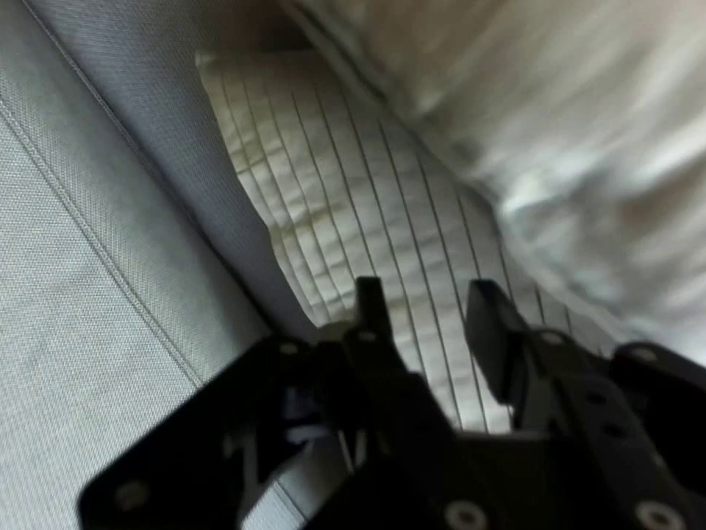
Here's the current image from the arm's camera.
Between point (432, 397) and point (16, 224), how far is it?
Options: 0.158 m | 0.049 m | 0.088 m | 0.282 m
0.282 m
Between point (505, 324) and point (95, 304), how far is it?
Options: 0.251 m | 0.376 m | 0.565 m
0.251 m
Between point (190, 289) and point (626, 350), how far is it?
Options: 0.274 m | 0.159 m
0.274 m
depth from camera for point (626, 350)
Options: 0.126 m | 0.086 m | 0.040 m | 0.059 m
0.126 m
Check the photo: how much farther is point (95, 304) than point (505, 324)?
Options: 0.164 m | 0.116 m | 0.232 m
0.164 m
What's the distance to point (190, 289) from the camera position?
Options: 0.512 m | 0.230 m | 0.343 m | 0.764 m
0.343 m
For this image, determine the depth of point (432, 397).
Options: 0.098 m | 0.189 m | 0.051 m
0.098 m
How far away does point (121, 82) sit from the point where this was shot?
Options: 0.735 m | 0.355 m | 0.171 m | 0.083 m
0.355 m
